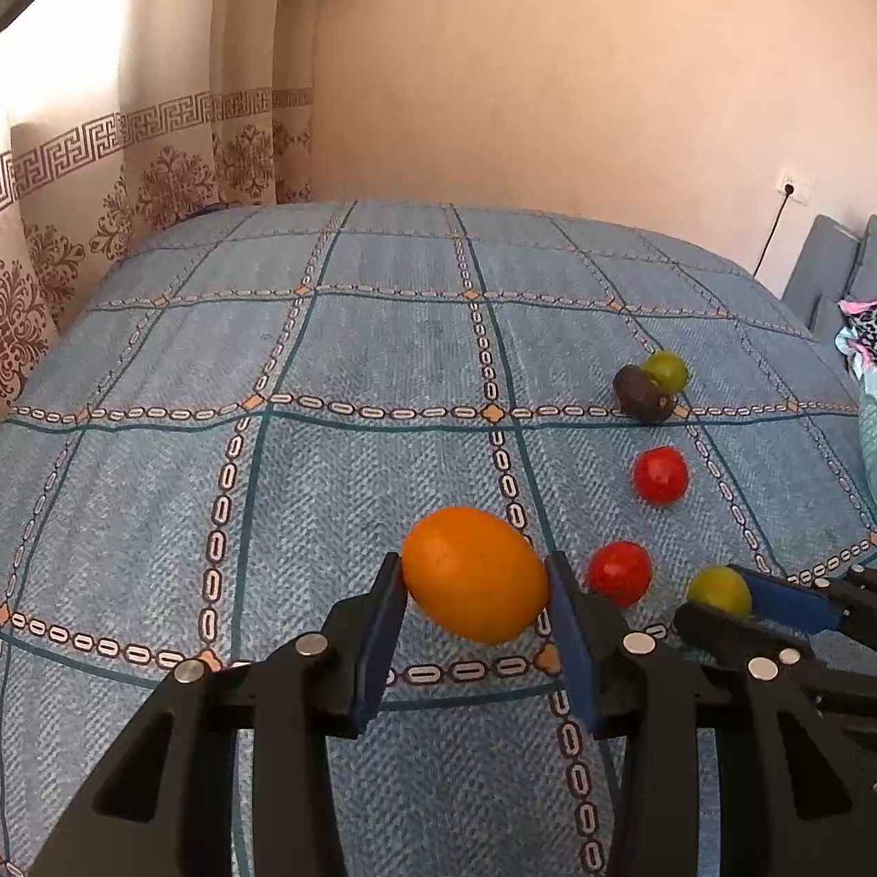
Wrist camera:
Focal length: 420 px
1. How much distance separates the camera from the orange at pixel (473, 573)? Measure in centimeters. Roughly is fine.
About 10 cm.
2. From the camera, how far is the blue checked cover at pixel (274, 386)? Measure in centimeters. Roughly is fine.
About 21 cm.
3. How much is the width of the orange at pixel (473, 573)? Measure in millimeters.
About 42 mm.
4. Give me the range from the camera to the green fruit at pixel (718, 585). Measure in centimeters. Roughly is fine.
About 14 cm.
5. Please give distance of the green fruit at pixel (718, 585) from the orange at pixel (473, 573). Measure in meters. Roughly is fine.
About 0.10 m.
